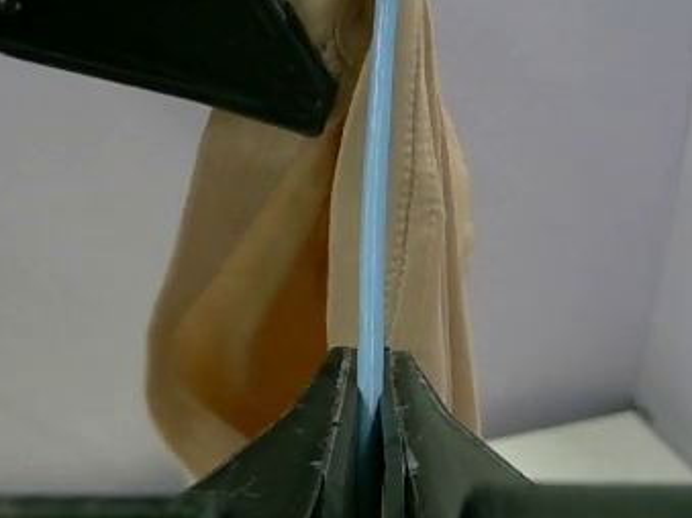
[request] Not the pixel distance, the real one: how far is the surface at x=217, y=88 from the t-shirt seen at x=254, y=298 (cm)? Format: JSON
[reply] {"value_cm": 5.0}
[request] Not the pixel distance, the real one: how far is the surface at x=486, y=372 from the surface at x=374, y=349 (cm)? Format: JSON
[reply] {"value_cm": 77.6}
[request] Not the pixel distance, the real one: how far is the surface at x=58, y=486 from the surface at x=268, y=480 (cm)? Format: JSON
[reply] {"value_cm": 75.9}
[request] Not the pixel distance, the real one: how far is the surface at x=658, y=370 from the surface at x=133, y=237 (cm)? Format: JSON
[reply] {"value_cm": 60.6}
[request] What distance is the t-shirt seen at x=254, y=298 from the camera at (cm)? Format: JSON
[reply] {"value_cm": 19.1}
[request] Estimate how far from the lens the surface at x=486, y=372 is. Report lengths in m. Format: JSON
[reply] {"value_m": 0.880}
